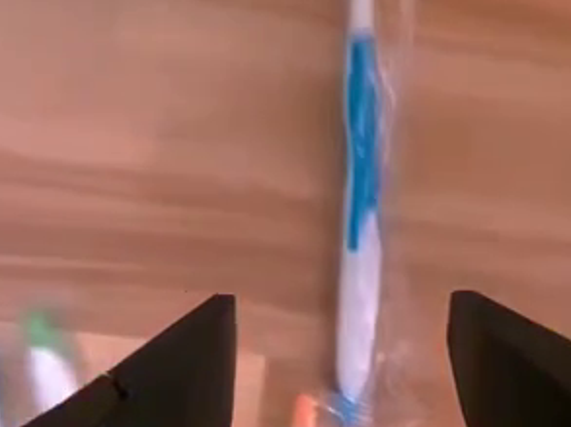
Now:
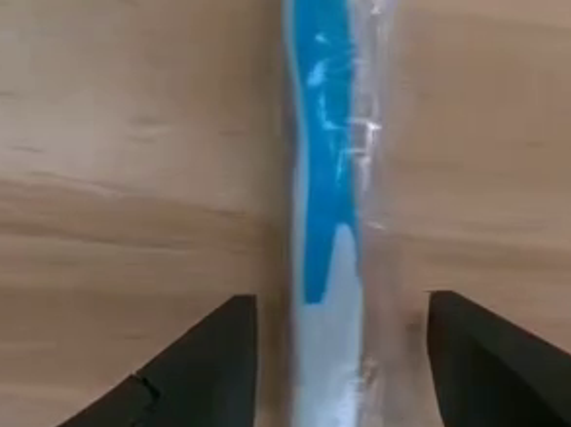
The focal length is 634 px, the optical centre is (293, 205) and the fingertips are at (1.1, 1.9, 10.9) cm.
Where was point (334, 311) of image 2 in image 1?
[364, 258]
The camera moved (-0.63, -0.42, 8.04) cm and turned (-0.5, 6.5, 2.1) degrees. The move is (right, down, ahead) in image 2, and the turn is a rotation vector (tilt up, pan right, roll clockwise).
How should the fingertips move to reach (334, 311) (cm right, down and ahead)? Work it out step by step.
Match in image 1: (364, 258)
Lens distortion: small
With the camera's turn undone = (364, 258) rotated by (0.5, -6.5, -2.1) degrees = (294, 251)
Parallax in y = 251 - 311 = -60 px
Pixels from centre = 251 - 205 = 46 px
Depth = (focal length × move down - pixels from centre × move ahead) / parallax = (634 × (-0.42) - 46 × 8.04) / (-60) = (-266.28 - 369.84) / (-60) = -636.12 / (-60) = 10.6 cm
Right of the camera = (x - centre x) × depth / focal length = (334 - 293) × 10.6 / 634 = 0.7 cm
Down from the camera = (y - centre y) × depth / focal length = (311 - 205) × 10.6 / 634 = 1.8 cm
Offset = (right, down, depth) - fingertips = (0.7, 1.8, 10.6) - (1.1, 1.9, 10.9) = (-0.4, -0.1, -0.3) cm
If I closed now, would that point be between the fingertips? yes
